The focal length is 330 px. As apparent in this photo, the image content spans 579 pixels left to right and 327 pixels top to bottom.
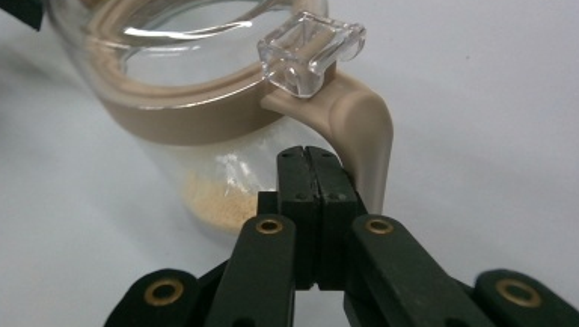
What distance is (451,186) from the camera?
0.160 meters

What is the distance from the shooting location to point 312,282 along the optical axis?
0.081 m

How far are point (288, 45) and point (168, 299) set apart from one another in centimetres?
6.5

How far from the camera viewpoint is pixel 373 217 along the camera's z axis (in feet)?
0.244

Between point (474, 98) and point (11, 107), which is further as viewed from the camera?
point (11, 107)

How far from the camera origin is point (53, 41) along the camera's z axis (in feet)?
0.908

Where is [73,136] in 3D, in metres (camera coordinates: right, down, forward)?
(-0.143, -0.018, 0.210)

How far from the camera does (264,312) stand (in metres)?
0.049

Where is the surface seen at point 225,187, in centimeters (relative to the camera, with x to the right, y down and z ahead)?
(-3.4, 1.3, 17.3)

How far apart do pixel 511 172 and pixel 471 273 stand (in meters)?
0.057

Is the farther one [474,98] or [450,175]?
[474,98]

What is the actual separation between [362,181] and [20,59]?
318 mm

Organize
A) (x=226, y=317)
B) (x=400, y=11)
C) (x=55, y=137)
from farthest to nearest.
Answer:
(x=400, y=11) → (x=55, y=137) → (x=226, y=317)

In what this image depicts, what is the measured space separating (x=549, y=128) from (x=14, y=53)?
39.4 centimetres

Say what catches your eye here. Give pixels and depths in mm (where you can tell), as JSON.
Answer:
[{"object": "jar", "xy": [192, 106]}, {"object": "beige handle", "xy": [364, 136], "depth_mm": 87}]

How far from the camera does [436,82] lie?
0.198m

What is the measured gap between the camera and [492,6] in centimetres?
23.0

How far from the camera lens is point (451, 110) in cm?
18.5
